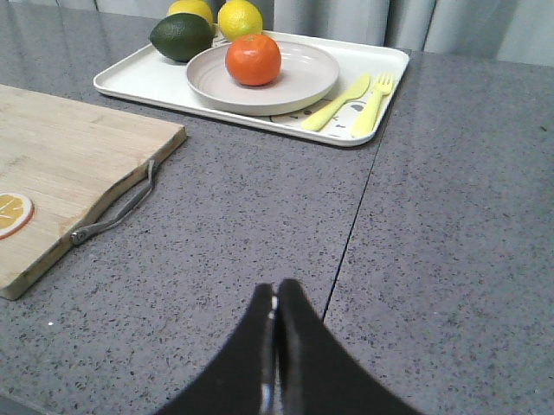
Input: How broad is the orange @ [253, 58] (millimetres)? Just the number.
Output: 70
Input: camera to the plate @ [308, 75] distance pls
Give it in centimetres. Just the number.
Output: 58.6
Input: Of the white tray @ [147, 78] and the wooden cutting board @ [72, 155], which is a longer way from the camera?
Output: white tray
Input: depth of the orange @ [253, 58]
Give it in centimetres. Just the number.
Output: 52.4
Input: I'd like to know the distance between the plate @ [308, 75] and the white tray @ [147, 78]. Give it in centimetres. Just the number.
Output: 22.3
